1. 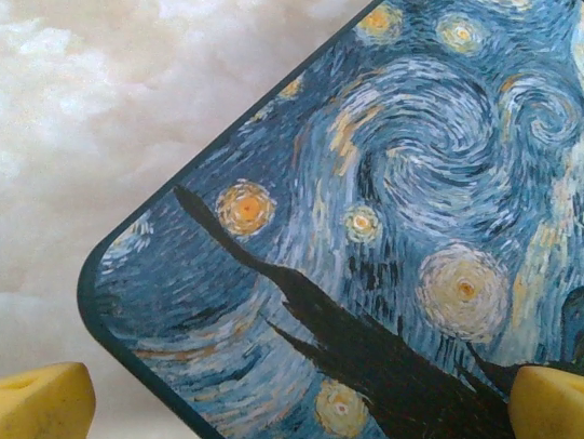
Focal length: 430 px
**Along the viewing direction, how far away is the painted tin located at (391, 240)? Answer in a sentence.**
The z-distance from the camera to the painted tin located at (391, 240) is 101 mm.

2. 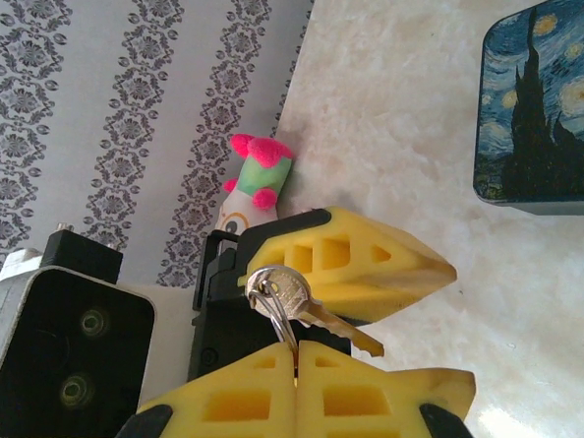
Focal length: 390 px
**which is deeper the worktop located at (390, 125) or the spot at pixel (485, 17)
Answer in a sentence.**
Out of the worktop located at (390, 125) and the spot at pixel (485, 17), the one further from the camera is the worktop located at (390, 125).

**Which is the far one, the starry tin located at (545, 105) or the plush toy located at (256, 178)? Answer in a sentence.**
Of the starry tin located at (545, 105) and the plush toy located at (256, 178), the more distant from the viewpoint is the plush toy.

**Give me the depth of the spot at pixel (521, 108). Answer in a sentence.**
The spot at pixel (521, 108) lies at roughly 245 mm from the camera.

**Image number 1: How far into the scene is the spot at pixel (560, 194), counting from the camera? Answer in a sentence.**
The range from the camera to the spot at pixel (560, 194) is 112 mm.

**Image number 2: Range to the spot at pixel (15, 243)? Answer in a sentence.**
From the lens, the spot at pixel (15, 243) is about 540 mm away.

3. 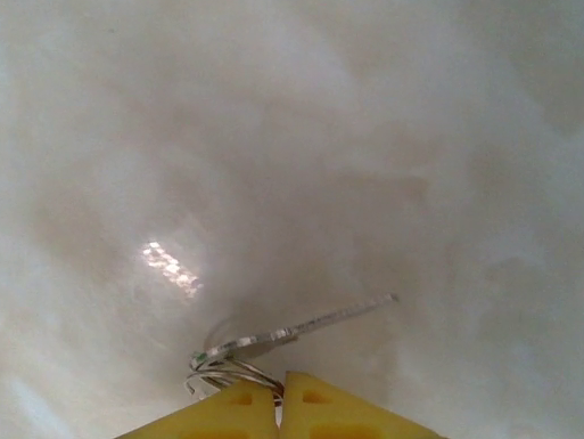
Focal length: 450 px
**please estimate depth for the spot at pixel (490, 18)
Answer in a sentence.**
Measured from the camera, the spot at pixel (490, 18) is 80 mm away.

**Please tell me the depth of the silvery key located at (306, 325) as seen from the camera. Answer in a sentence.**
The distance from the camera to the silvery key located at (306, 325) is 93 mm.

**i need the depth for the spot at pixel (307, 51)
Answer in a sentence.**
The estimated depth of the spot at pixel (307, 51) from the camera is 83 mm.

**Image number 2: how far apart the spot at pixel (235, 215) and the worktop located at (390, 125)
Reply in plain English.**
Straight-line distance, the spot at pixel (235, 215) to the worktop located at (390, 125): 239 mm.

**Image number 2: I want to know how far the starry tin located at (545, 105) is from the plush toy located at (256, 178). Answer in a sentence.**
Measured in 3D, the distance from the starry tin located at (545, 105) to the plush toy located at (256, 178) is 367 mm.

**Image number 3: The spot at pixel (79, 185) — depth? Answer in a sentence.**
The picture puts the spot at pixel (79, 185) at a depth of 90 mm.

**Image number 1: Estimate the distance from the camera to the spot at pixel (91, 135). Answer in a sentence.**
The estimated depth of the spot at pixel (91, 135) from the camera is 175 mm.

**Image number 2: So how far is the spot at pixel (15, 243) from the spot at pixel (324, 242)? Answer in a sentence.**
The vector from the spot at pixel (15, 243) to the spot at pixel (324, 242) has a length of 582 mm.

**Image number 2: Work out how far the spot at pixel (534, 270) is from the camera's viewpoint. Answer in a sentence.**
Measured from the camera, the spot at pixel (534, 270) is 294 mm away.

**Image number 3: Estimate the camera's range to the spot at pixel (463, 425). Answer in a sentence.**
From the lens, the spot at pixel (463, 425) is about 96 mm away.

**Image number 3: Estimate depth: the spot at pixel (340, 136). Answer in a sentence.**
In camera coordinates, the spot at pixel (340, 136) has a depth of 85 mm.

